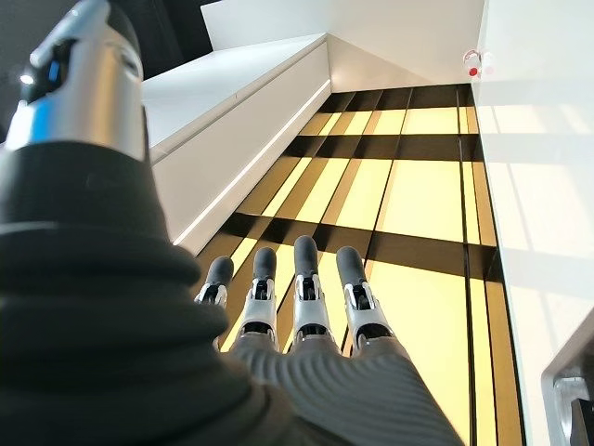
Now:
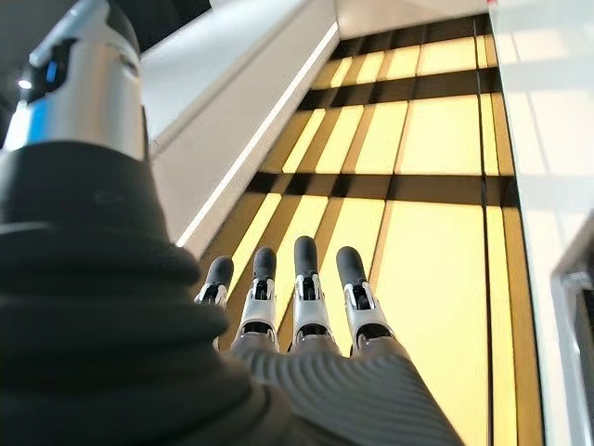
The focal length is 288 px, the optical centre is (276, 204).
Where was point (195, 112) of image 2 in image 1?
[173, 146]
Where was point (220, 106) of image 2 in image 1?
[202, 142]
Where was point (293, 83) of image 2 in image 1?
[282, 128]
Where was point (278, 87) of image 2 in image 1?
[267, 131]
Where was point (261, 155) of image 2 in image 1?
[242, 194]
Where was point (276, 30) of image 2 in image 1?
[269, 77]
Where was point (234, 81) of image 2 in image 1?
[221, 119]
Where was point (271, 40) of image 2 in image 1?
[264, 86]
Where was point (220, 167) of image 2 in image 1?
[193, 205]
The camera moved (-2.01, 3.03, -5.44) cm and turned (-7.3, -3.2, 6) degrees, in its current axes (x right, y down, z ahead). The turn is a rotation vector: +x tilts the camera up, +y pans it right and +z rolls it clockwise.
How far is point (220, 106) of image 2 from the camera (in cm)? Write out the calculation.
Same point in image 1: (202, 142)
Lens distortion: small
Corrected for the turn = (202, 142) rotated by (7.3, 3.2, -6) degrees = (209, 111)
Disparity in x = 209 − 220 = -11 px
Pixels from centre = 209 − 276 = -67 px
Depth = (focal length × move right − pixels from centre × move ahead) ÷ disparity = (288 × (-2.01) − (-67) × (-5.44)) ÷ (-11) = (-578.88 − 364.48) ÷ (-11) = -943.36 ÷ (-11) = 85.8 cm
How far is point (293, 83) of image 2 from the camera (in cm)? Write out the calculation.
Same point in image 1: (282, 128)
Lens distortion: small
Corrected for the turn = (282, 128) rotated by (7.3, 3.2, -6) degrees = (288, 86)
Disparity in x = 288 − 293 = -5 px, too small to triangulate
Depth by eye ≈ 123.1 cm
